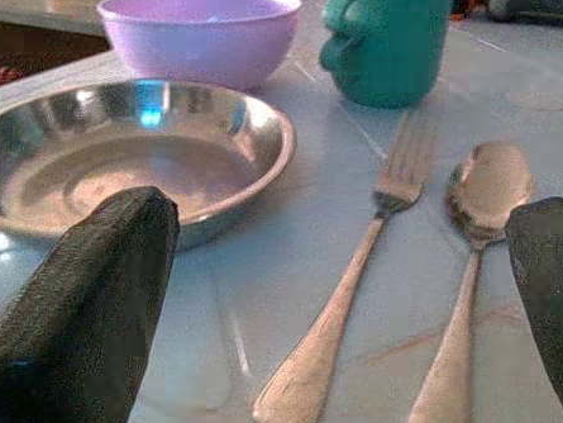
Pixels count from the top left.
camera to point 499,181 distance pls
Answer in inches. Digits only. 9.6
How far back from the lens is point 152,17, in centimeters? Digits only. 39.3
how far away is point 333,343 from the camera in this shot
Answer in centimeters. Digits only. 17.3
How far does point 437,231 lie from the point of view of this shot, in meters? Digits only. 0.230
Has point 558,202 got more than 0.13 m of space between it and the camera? no
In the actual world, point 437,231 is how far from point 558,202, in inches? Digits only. 5.5
